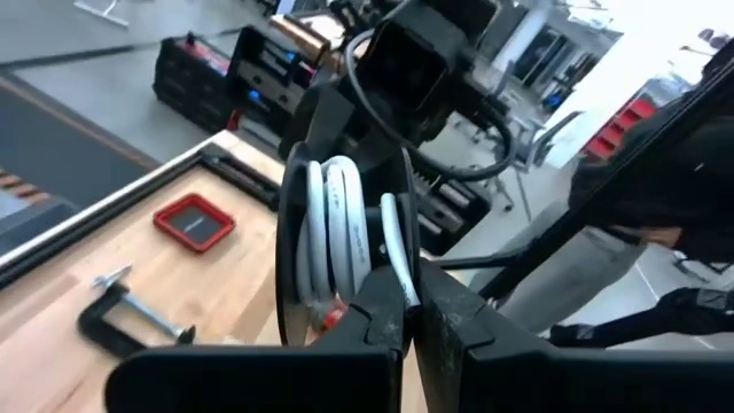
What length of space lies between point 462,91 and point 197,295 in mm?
573

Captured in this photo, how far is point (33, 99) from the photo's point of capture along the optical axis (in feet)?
6.250

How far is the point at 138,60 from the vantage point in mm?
2682

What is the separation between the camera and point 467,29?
252 mm

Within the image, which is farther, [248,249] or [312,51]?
[312,51]

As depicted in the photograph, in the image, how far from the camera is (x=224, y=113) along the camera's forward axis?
7.533 ft

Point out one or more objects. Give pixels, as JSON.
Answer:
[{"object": "white cord", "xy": [338, 242]}]

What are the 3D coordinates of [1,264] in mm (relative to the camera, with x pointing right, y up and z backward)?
(-506, -76, -506)

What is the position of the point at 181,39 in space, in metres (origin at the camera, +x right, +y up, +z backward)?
(-1.161, 1.051, -2.275)

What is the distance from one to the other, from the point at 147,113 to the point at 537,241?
2382mm

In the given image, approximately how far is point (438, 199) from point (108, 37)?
3.399 metres

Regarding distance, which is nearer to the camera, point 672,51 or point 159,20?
point 159,20

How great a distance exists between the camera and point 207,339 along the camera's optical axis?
1.911 ft

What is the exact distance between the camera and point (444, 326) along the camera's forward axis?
0.226 ft

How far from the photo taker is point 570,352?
0.036 metres

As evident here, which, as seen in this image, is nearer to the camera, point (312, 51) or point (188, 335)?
point (188, 335)

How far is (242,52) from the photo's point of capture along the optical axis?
8.76 inches

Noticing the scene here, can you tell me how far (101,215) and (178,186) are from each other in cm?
17.3
